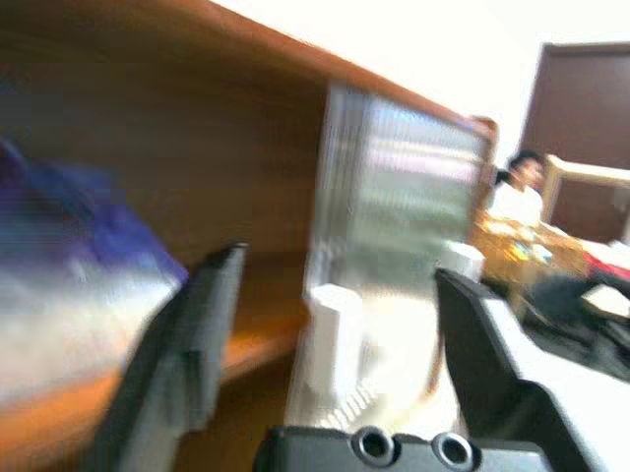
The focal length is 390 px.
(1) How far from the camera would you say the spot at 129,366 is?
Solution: From where the picture was taken, the spot at 129,366 is about 6.9 centimeters away.
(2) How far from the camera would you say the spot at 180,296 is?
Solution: From where the picture was taken, the spot at 180,296 is about 8.8 centimeters away.
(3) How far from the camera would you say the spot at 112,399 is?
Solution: From where the picture was taken, the spot at 112,399 is about 6.5 centimeters away.
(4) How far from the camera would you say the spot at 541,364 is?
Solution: From where the picture was taken, the spot at 541,364 is about 7.8 centimeters away.
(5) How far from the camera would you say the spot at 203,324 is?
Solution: From where the picture was taken, the spot at 203,324 is about 8.2 centimeters away.
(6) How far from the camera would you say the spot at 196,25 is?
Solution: From where the picture was taken, the spot at 196,25 is about 15.0 centimeters away.
